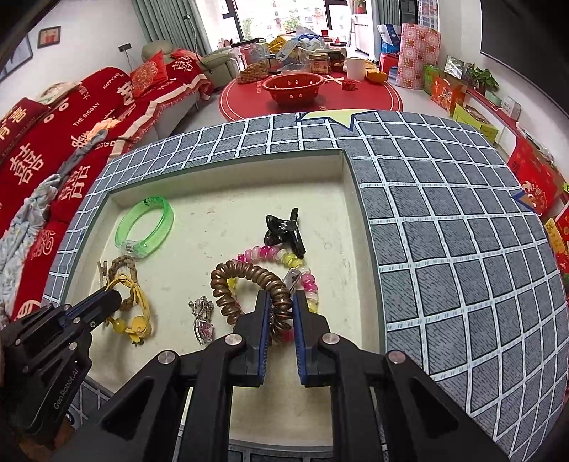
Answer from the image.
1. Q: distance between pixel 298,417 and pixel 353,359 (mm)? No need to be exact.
81 mm
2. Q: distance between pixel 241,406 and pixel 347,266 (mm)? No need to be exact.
122 mm
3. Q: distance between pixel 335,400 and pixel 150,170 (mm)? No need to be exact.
357 mm
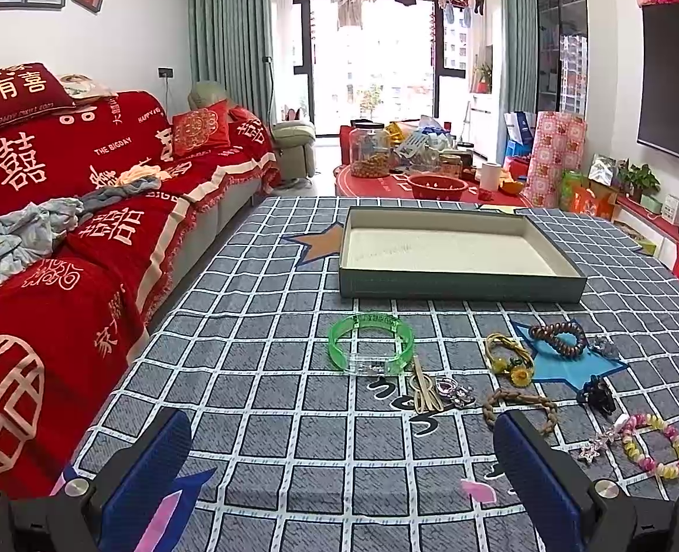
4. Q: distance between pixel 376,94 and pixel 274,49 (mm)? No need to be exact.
1751 mm
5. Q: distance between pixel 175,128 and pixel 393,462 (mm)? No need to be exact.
2482 mm
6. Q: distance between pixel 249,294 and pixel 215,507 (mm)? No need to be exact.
258 mm
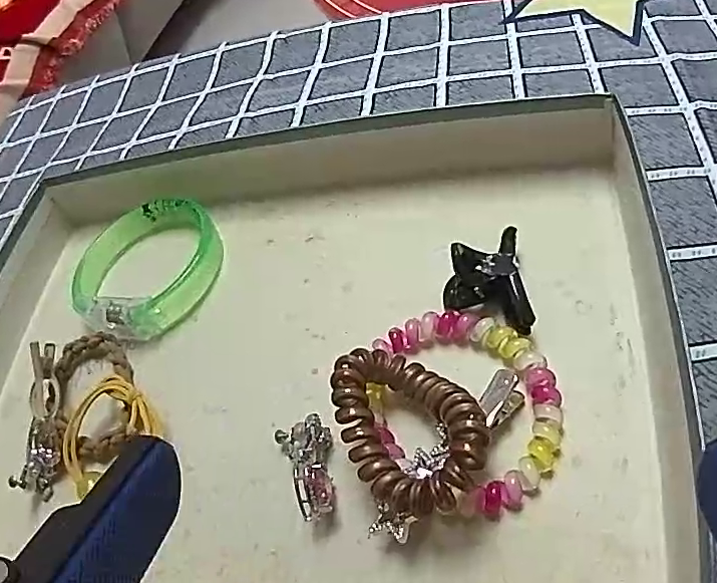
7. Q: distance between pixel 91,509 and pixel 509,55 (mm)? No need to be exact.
300 mm
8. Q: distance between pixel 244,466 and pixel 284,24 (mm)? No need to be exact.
1627 mm
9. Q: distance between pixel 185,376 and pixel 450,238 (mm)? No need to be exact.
117 mm
